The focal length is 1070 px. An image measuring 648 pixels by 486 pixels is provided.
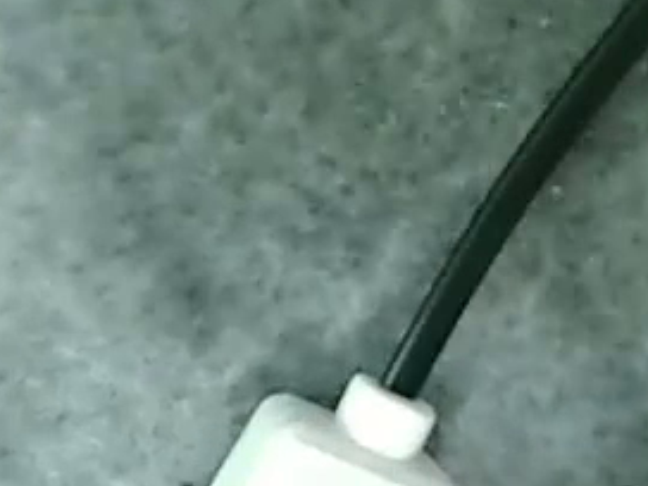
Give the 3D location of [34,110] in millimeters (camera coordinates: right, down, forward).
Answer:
(-35, -16, 134)

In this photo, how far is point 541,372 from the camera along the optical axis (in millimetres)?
146

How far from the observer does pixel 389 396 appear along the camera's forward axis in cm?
13.4

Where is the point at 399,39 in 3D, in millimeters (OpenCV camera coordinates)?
(9, -24, 133)

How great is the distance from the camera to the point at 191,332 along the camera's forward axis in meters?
0.14

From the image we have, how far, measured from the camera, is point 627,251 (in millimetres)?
141

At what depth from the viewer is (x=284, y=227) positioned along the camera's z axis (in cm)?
13.9

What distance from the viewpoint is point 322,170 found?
5.39 inches

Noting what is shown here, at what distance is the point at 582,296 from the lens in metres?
0.14

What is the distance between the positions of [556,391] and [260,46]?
61 millimetres

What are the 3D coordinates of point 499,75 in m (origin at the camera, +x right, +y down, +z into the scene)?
(0.021, -0.020, 0.134)

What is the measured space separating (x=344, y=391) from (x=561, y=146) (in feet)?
0.13

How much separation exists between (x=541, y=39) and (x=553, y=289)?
0.105 feet

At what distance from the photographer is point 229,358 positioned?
0.470 ft

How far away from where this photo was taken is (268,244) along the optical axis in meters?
0.14

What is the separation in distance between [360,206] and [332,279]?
10 millimetres

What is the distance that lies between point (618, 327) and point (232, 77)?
60mm
